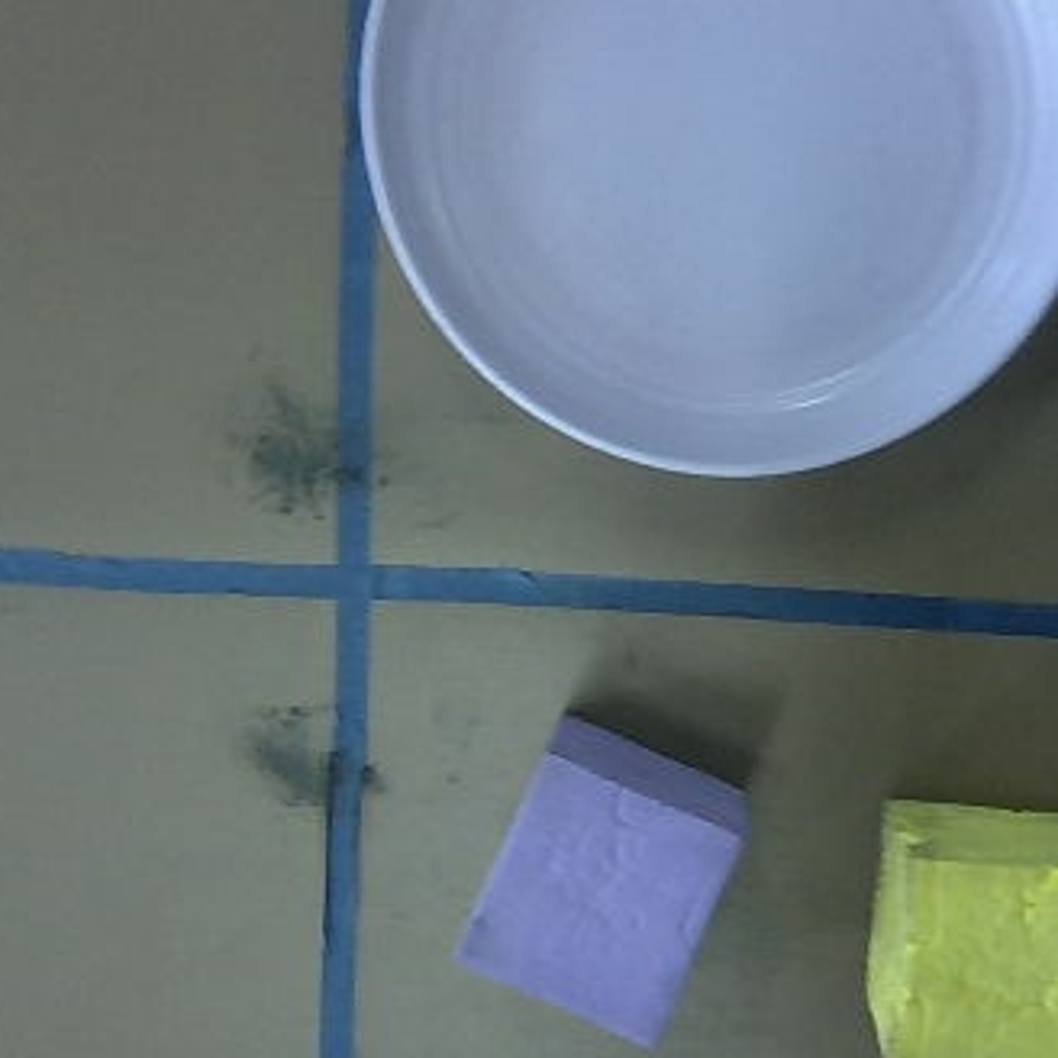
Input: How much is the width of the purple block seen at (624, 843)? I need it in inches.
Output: 2.1 inches
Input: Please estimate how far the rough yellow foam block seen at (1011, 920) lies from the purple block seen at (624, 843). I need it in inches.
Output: 3.7 inches
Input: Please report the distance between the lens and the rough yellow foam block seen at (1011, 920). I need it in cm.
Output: 36.0 centimeters
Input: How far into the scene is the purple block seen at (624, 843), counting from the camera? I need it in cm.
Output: 36.2 centimeters
